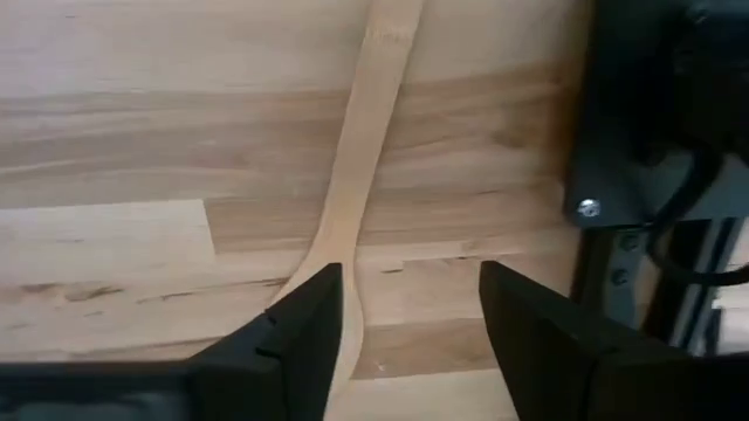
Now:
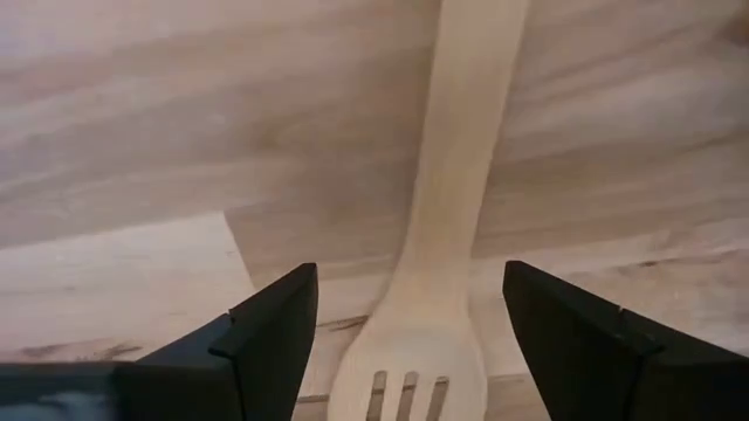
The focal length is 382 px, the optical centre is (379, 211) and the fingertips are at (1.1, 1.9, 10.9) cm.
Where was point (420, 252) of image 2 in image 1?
[325, 239]
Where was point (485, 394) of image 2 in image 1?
[361, 339]
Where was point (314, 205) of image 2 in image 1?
[261, 201]
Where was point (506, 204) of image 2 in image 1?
[377, 213]
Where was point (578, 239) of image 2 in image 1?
[420, 239]
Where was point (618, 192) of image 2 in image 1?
[443, 214]
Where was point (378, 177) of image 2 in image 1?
[302, 188]
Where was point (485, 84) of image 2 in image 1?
[368, 145]
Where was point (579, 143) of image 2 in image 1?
[420, 183]
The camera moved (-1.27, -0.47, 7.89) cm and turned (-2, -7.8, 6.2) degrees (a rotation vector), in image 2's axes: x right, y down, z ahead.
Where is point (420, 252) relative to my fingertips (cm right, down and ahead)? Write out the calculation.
Match in image 1: (325, 239)
Lens distortion: small
With the camera's turn undone = (325, 239) rotated by (2, 7.8, -6.2) degrees = (380, 228)
Parallax in x = 380 - 420 = -40 px
Pixels from centre = 380 - 379 = 1 px
Depth = (focal length * move right - pixels from centre * move ahead) / parallax = (382 * (-1.27) - 1 * 7.89) / (-40) = (-485.14 - 7.89) / (-40) = -493.03 / (-40) = 12.3 cm
Right of the camera = (x - centre x) * depth / focal length = (420 - 379) * 12.3 / 382 = 1.3 cm
Down from the camera = (y - centre y) * depth / focal length = (252 - 211) * 12.3 / 382 = 1.3 cm
Offset = (right, down, depth) - fingertips = (1.3, 1.3, 12.3) - (1.1, 1.9, 10.9) = (0.2, -0.6, 1.4) cm
Would the fingertips close on that exact spot? maybe
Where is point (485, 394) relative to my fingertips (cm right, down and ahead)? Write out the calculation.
Match in image 1: (361, 339)
Lens distortion: small
With the camera's turn undone = (361, 339) rotated by (2, 7.8, -6.2) degrees = (426, 323)
Parallax in y = 323 - 394 = -71 px
Pixels from centre = 323 - 211 = 112 px
Depth = (focal length * move down - pixels from centre * move ahead) / parallax = (382 * (-0.47) - 112 * 7.89) / (-71) = (-179.54 - 883.68) / (-71) = -1063.22 / (-71) = 15.0 cm
Right of the camera = (x - centre x) * depth / focal length = (485 - 379) * 15.0 / 382 = 4.2 cm
Down from the camera = (y - centre y) * depth / focal length = (394 - 211) * 15.0 / 382 = 7.2 cm
Offset = (right, down, depth) - fingertips = (4.2, 7.2, 15.0) - (1.1, 1.9, 10.9) = (3.1, 5.3, 4.1) cm
Would the fingertips close on that exact spot? no
